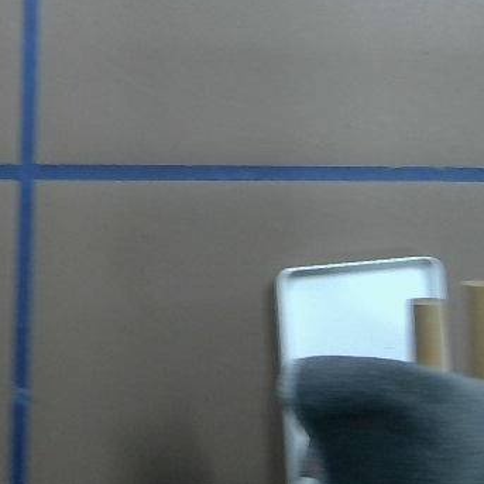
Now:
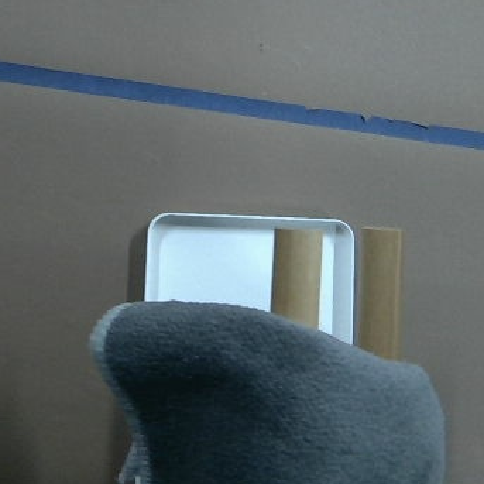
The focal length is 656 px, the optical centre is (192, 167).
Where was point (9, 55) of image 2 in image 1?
[154, 159]
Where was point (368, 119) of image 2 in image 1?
[442, 169]
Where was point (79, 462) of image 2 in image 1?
[247, 467]
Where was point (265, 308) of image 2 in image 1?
[376, 332]
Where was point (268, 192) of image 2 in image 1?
[368, 240]
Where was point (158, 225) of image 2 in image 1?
[283, 278]
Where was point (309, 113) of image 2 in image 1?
[393, 172]
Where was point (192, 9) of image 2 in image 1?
[290, 100]
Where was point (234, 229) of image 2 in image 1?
[345, 273]
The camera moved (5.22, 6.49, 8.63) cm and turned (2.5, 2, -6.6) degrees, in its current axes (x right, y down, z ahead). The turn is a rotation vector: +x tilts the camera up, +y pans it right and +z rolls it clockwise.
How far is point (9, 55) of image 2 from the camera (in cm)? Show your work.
In image 1: (154, 159)
Lens distortion: small
Without the rotation = (154, 159) rotated by (-2.5, -2, 6.6) degrees = (131, 182)
Parallax in y = 182 - 55 = 127 px
Pixels from centre = 182 - 167 = 15 px
Depth = (focal length · move down - pixels from centre · move ahead) / parallax = (656 · 6.49 - 15 · 8.63) / 127 = (4257.44 - 129.45) / 127 = 4127.99 / 127 = 32.5 cm
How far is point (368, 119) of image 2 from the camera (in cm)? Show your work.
In image 1: (442, 169)
Lens distortion: small
Without the rotation = (442, 169) rotated by (-2.5, -2, 6.6) degrees = (413, 225)
Parallax in y = 225 - 119 = 106 px
Pixels from centre = 225 - 167 = 58 px
Depth = (focal length · move down - pixels from centre · move ahead) / parallax = (656 · 6.49 - 58 · 8.63) / 106 = (4257.44 - 500.54) / 106 = 3756.9 / 106 = 35.4 cm
